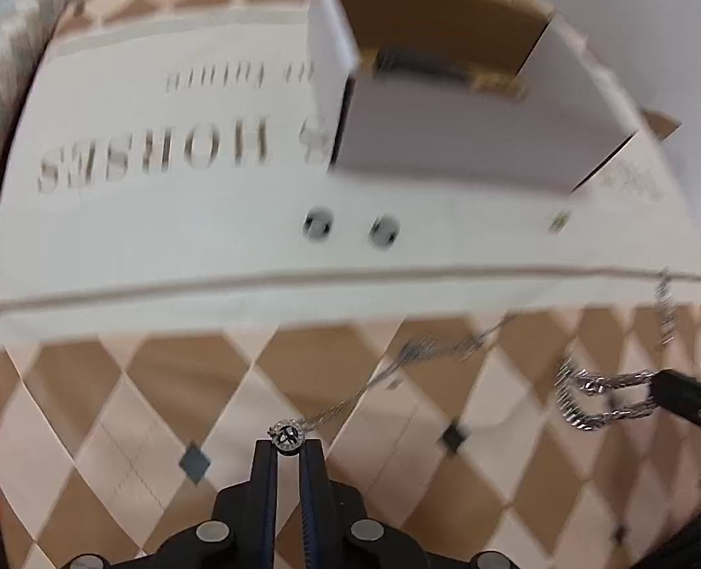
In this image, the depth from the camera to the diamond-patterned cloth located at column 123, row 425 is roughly 15.4 centimetres.
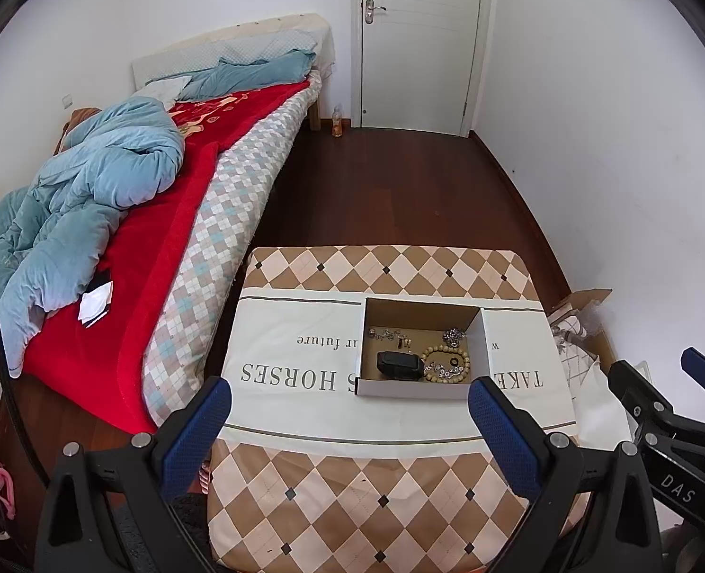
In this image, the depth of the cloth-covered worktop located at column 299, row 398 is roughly 38.5 centimetres.
